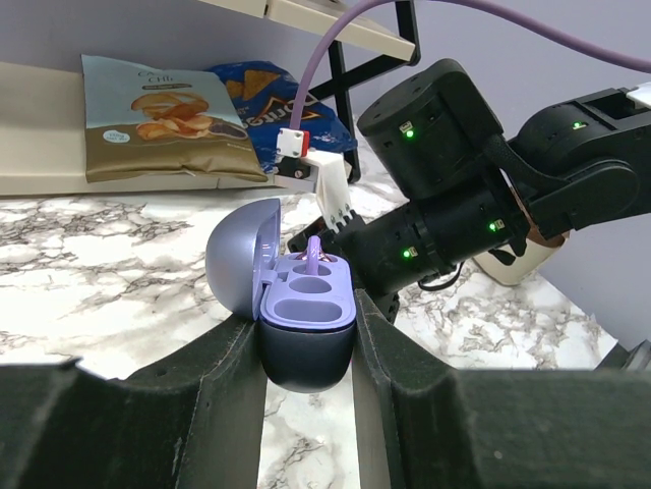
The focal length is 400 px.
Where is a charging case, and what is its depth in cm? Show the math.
Location: (303, 313)
Endpoints: (235, 211), (343, 374)
Apparent span = √((343 - 235)² + (374 - 211)²) = 196 px
Real span ≈ 5.5 cm
Distance from the camera = focal length · real span / apparent span = 400 · 5.5 / 196 = 11.2 cm
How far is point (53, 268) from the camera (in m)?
0.338
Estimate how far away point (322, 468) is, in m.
0.302
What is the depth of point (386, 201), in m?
0.684
